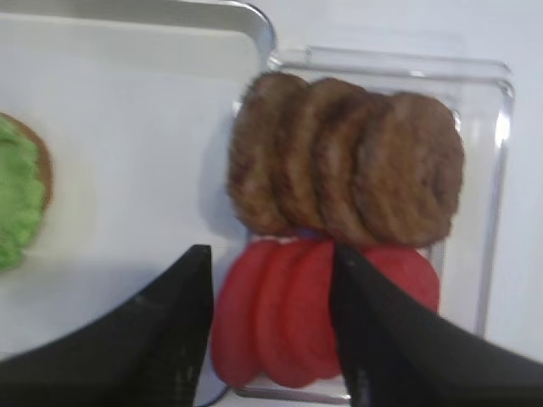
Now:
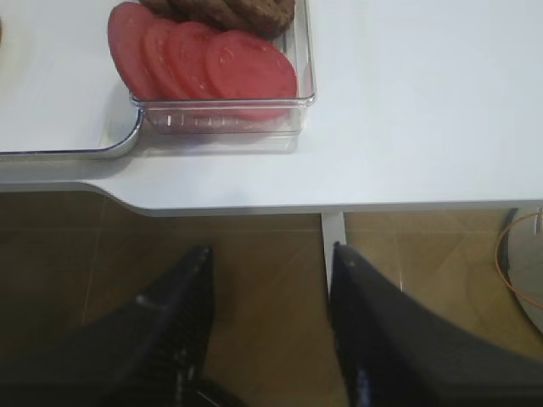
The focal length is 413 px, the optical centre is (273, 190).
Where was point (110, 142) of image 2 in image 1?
hidden
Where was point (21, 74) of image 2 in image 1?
[84, 249]
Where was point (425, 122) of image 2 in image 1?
out of view
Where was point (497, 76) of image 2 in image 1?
out of view
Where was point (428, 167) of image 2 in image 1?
out of view
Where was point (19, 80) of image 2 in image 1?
[82, 260]
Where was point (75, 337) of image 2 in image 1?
on the gripper
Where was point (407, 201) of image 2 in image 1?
out of view
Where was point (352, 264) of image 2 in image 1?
on the gripper
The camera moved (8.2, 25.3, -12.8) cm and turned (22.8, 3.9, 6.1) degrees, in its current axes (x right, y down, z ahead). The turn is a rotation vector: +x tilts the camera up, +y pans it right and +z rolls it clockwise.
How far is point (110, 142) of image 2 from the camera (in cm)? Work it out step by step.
Match in image 1: hidden, so can't triangulate
Depth by eye ≈ 33.1 cm
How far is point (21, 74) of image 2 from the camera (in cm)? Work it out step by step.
Match in image 1: (84, 249)
Lens distortion: small
Without the rotation = (84, 249) rotated by (-22.8, -3.9, -6.1) degrees = (31, 471)
Disparity in y = 471 - 74 = 397 px
Pixels from centre = 471 - 190 = 281 px
Depth = (focal length · move down - pixels from centre · move ahead) / disparity = (413 · 25.3 - 281 · (-12.8)) / 397 = (10448.9 - (-3596.8)) / 397 = 14045.7 / 397 = 35.4 cm
